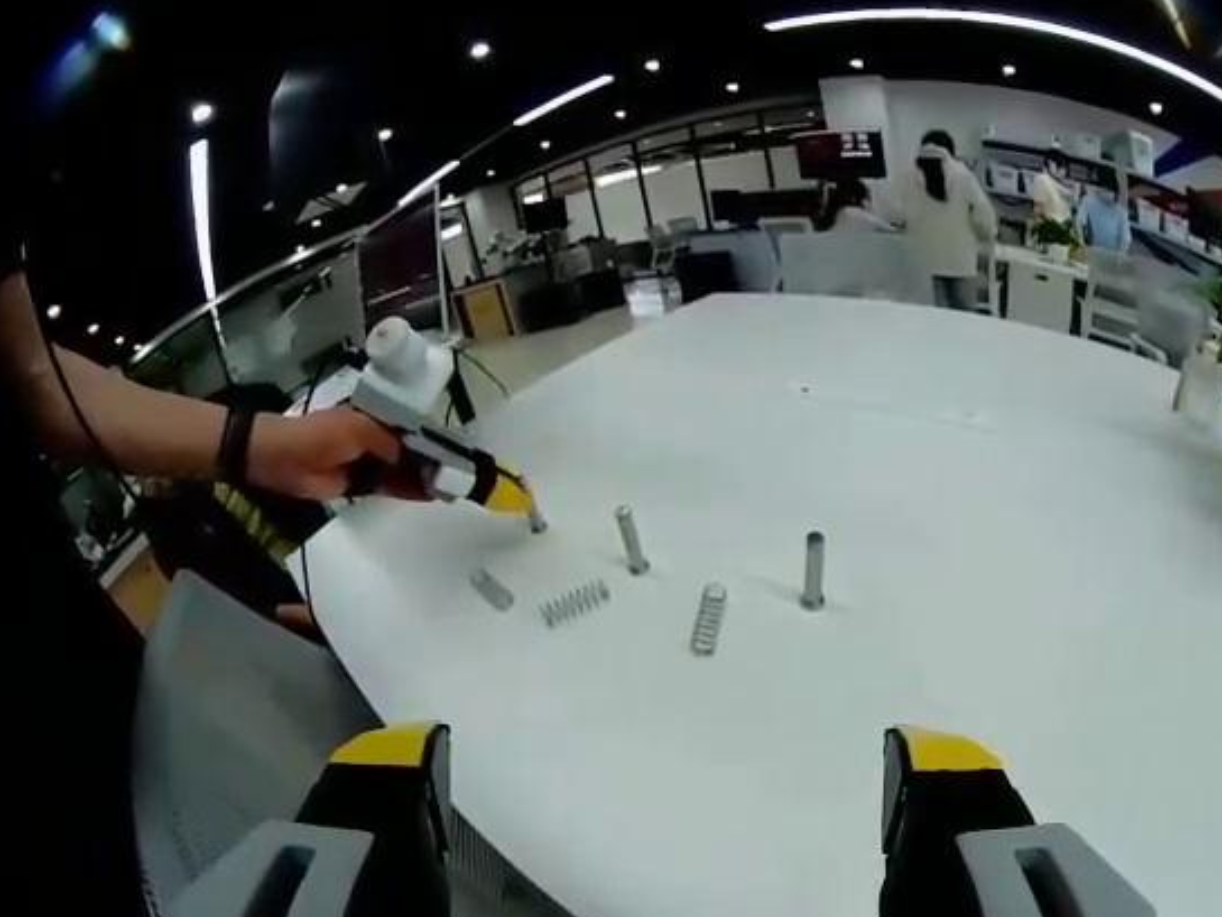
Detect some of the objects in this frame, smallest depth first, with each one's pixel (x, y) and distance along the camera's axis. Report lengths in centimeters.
- metal bolt: [815, 552], 28.0 cm
- metal spring: [714, 597], 33.1 cm
- metal spring: [572, 604], 35.5 cm
- metal bolt: [637, 563], 36.4 cm
- black monitor: [830, 155], 234.1 cm
- black monitor: [794, 202], 425.8 cm
- black monitor: [734, 207], 445.9 cm
- black monitor: [552, 214], 449.4 cm

